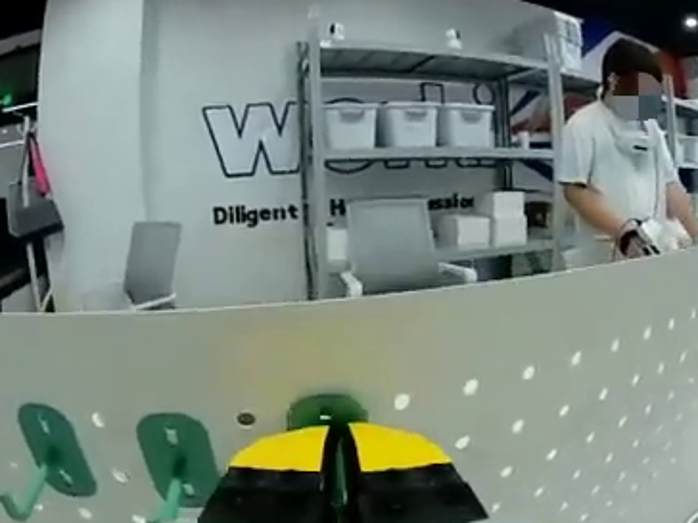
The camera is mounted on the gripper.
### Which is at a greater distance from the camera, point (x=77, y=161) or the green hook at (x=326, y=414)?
That would be point (x=77, y=161).

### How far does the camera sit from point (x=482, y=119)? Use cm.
About 207.3 centimeters from the camera.

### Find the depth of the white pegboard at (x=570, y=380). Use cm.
15.0 centimeters.

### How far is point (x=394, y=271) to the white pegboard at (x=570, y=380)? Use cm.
I'd say 190.6 centimeters.

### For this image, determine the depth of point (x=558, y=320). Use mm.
Roughly 140 millimeters.

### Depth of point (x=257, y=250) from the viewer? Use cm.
It's about 253.7 centimeters away.

